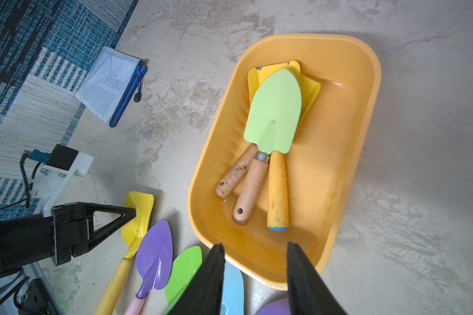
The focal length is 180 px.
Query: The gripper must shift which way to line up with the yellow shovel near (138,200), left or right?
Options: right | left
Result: left
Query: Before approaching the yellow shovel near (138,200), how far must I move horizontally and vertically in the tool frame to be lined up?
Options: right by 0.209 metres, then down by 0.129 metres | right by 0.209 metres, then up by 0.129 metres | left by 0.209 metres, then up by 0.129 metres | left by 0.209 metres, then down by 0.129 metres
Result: left by 0.209 metres, then down by 0.129 metres
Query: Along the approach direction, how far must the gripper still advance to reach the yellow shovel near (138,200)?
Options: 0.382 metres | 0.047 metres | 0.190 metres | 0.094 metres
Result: 0.190 metres
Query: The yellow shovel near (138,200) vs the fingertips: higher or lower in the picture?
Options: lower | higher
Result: higher
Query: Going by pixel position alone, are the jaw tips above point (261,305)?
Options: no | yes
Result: yes
